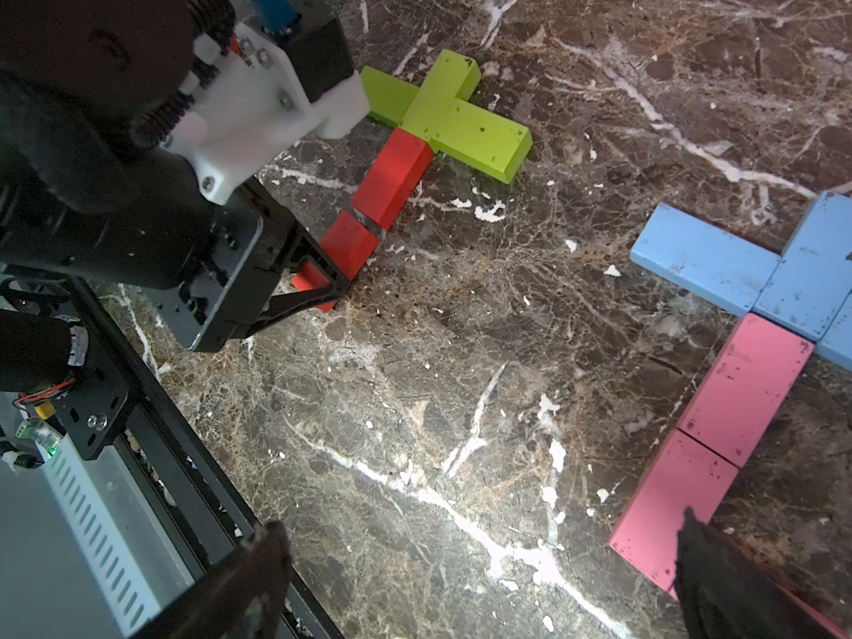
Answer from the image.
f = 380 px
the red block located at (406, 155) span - 6.0 cm
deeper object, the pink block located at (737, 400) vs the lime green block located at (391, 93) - The lime green block
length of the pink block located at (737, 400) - 6.0 cm
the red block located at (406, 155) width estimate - 3.3 cm
